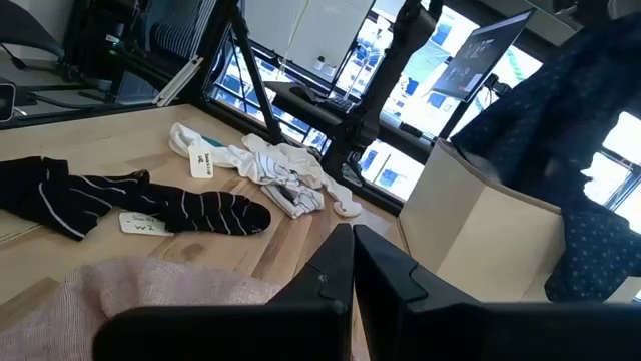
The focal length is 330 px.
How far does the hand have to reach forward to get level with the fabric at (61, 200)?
around 7.0 inches
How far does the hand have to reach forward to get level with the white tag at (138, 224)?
around 7.8 inches
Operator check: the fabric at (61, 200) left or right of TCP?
left
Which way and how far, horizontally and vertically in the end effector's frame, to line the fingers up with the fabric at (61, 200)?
10.2 inches left; 2.6 inches down
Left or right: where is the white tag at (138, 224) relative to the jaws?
left
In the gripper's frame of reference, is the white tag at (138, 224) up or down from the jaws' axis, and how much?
4.0 inches down
